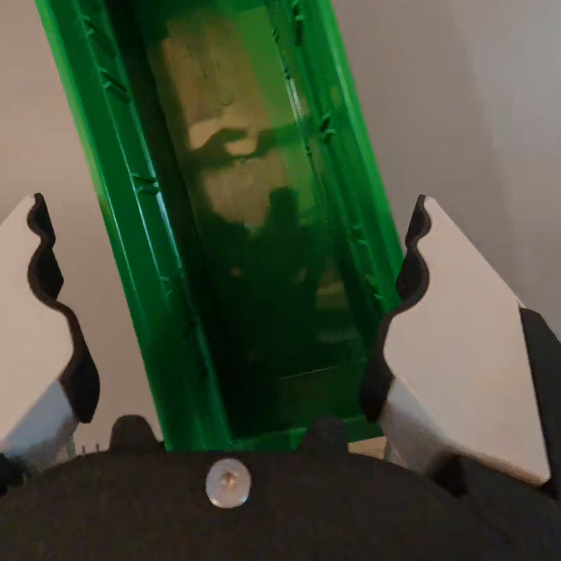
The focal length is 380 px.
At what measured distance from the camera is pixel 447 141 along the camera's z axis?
0.301 m

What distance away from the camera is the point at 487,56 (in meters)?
0.285

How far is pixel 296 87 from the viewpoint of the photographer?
201 millimetres

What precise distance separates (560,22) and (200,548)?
385 mm

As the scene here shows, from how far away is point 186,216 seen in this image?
0.216 metres

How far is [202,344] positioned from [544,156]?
29.1 centimetres

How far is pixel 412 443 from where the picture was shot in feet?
0.244

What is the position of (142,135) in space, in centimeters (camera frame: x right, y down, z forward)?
(-7.0, -7.3, 17.4)

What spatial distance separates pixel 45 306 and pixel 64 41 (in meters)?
0.113

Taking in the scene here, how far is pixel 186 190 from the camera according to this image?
0.226 m

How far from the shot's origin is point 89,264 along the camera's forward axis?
1.069 feet

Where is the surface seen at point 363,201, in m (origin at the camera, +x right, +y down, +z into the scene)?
(0.032, -0.033, 0.152)

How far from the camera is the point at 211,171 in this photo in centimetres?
22.4

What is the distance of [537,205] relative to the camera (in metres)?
0.313

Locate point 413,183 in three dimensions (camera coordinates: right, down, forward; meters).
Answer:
(0.104, -0.081, 0.309)
